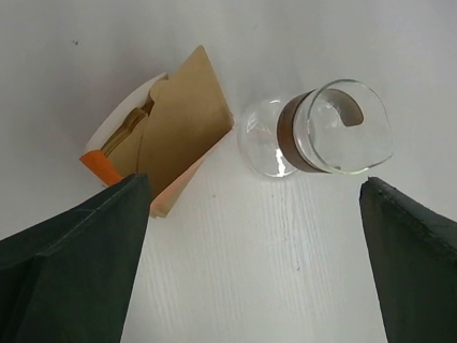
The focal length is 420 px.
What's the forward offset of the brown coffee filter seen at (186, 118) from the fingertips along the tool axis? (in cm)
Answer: About 15.5 cm.
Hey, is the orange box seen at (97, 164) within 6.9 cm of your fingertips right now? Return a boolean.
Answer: False
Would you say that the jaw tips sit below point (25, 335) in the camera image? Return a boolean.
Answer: False.
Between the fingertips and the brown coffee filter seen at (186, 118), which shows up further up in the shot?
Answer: The brown coffee filter seen at (186, 118).
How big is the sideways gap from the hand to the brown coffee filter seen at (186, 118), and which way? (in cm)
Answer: Left: 5.6 cm.
